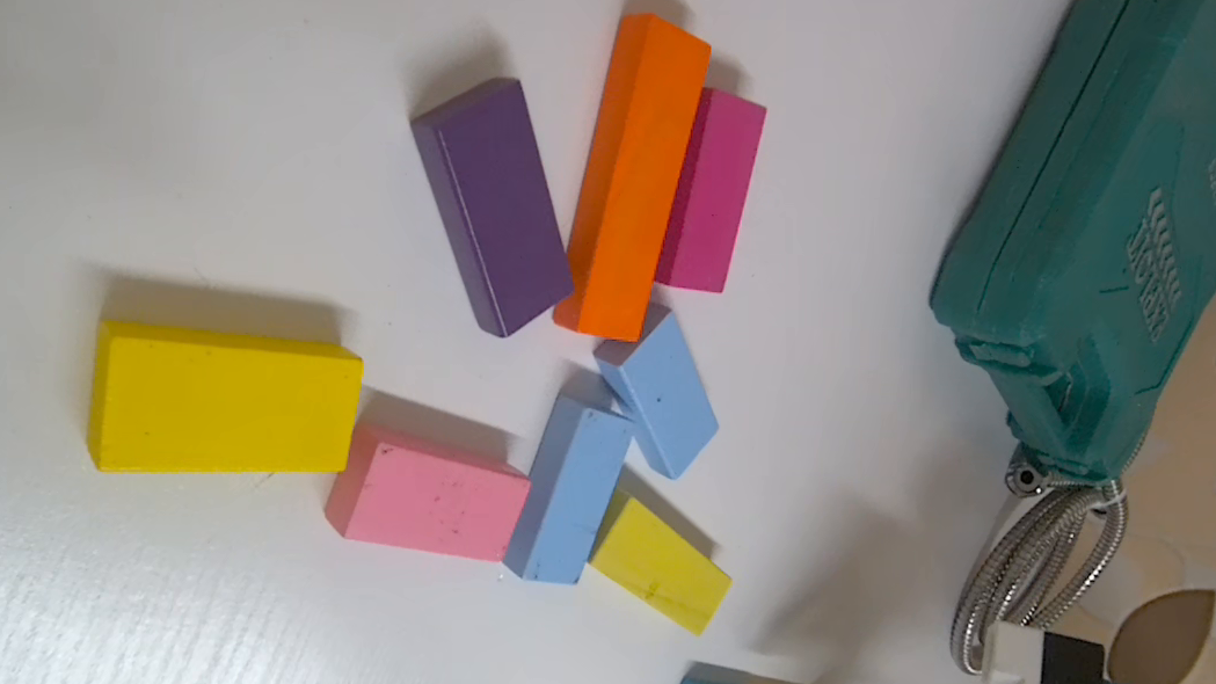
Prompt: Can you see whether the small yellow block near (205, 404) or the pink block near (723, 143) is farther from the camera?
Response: the pink block

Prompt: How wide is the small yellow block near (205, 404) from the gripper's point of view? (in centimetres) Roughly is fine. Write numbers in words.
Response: three centimetres

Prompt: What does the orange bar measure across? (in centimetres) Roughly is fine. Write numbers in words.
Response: three centimetres

